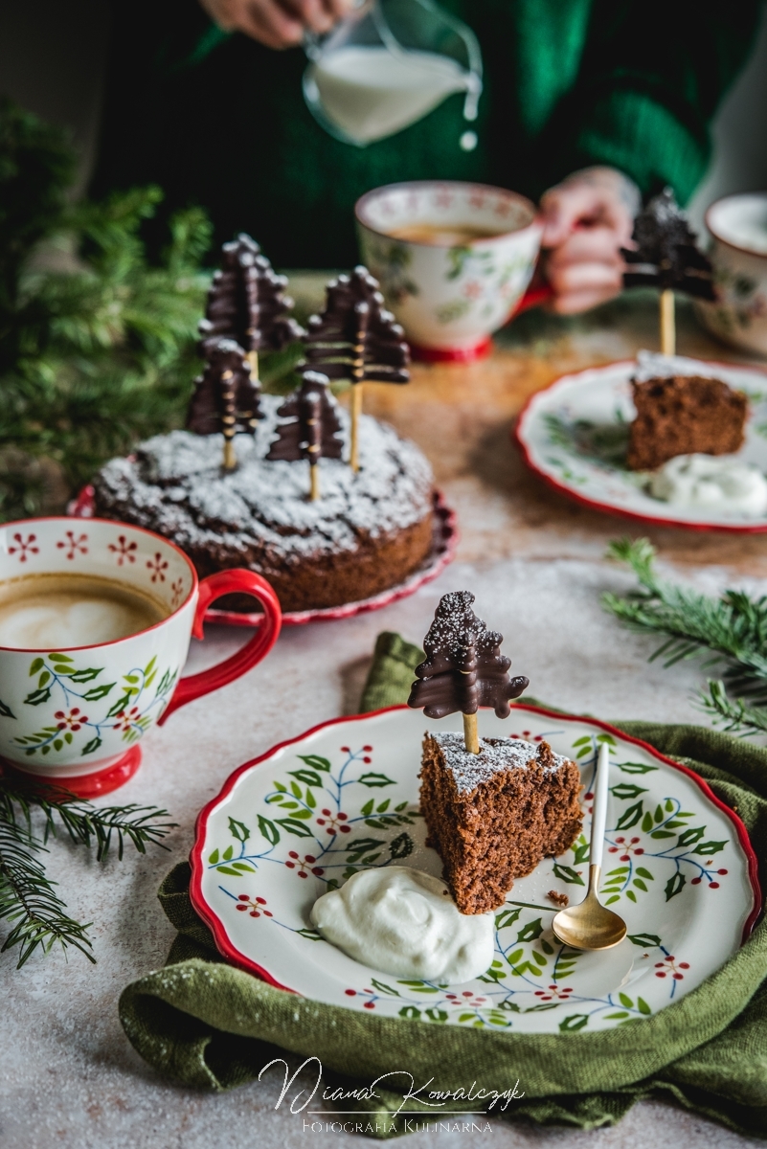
Operator: Is the white plate with holly pattern at (384, 823) located more distant from the camera compared to the white teacup with red handle at (451, 260)?
[A] Yes
[B] No
Robot: [B] No
Operator: distance the red rimmed plate at (344, 610) and the white teacup with red handle at (451, 260)
[A] 548 millimeters
[B] 206 millimeters
[C] 336 millimeters
[D] 127 millimeters
Robot: [C] 336 millimeters
Operator: Camera-to-spot at (463, 153) range?
[A] 1323 millimeters
[B] 820 millimeters
Robot: [A] 1323 millimeters
Operator: I want to know how far the round gingerbread cake at (282, 510) is from the camera.
[A] 490 millimeters
[B] 824 millimeters
Robot: [B] 824 millimeters
Operator: What depth does the camera see the red rimmed plate at (344, 610) at?
[A] 816 millimeters
[B] 175 millimeters
[C] 378 millimeters
[D] 81 millimeters
Robot: [A] 816 millimeters
Operator: How far from the camera would you say the gold dessert spoon at (590, 910) is?
[A] 634 millimeters
[B] 1645 millimeters
[C] 1021 millimeters
[D] 394 millimeters
Robot: [A] 634 millimeters
Operator: Please tell me the depth of the slice of gingerbread cake at (495, 811) as seen from the camera.
[A] 1225 millimeters
[B] 644 millimeters
Robot: [B] 644 millimeters
Operator: Measure the gold dessert spoon at (590, 910) to the white plate with holly pattern at (384, 823), straight line.
[A] 153 millimeters
[B] 57 millimeters
[C] 94 millimeters
Robot: [C] 94 millimeters
